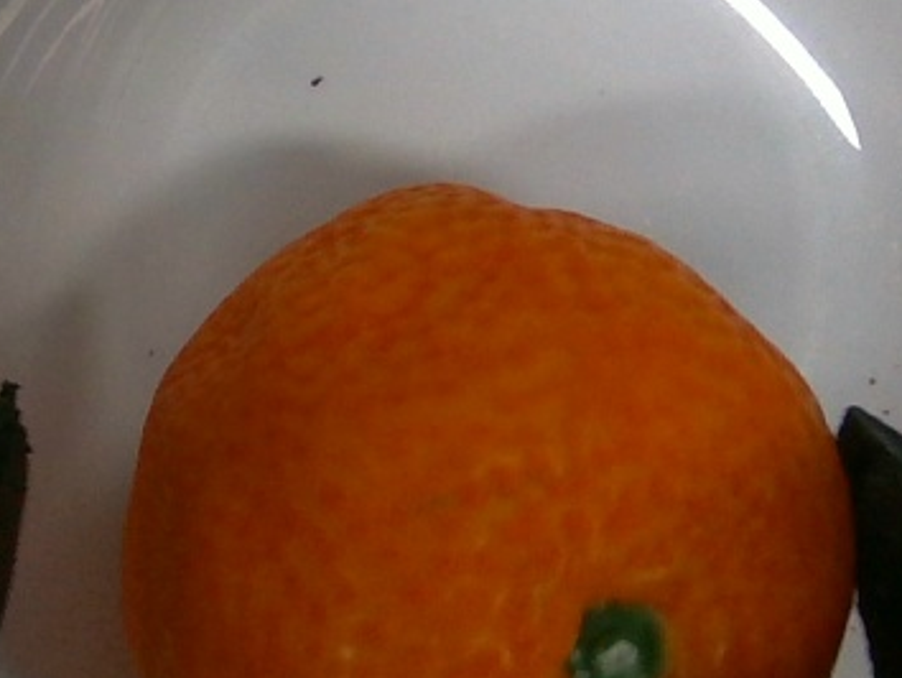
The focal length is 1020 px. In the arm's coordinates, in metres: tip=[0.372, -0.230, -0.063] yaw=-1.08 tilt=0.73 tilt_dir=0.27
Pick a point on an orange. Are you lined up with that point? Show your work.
Orange: at (495, 513)
Going straight down, the gripper lands at: (428, 442)
Gap right in the image: about -0.002 m
Gap up in the image: about -0.006 m
Image right, in the arm's axes = (cos(yaw), sin(yaw)) = (cos(-1.08), sin(-1.08)) = (0.471, -0.882)
Image up, in the arm's axes = (-sin(yaw), cos(yaw)) = (0.882, 0.471)
Move = gap right * image right + gap up * image up = -0.002 * (0.471, -0.882) + (-0.006) * (0.882, 0.471) = (-0.006, -0.001) m
New position = tip + move = (0.372, -0.230) + (-0.006, -0.001) = (0.366, -0.231) m
Distance to move = sqrt((-0.006)^2 + (-0.001)^2) = 0.006 m
Lined up (within 0.02 m)? 0.006 < 0.02, so yes
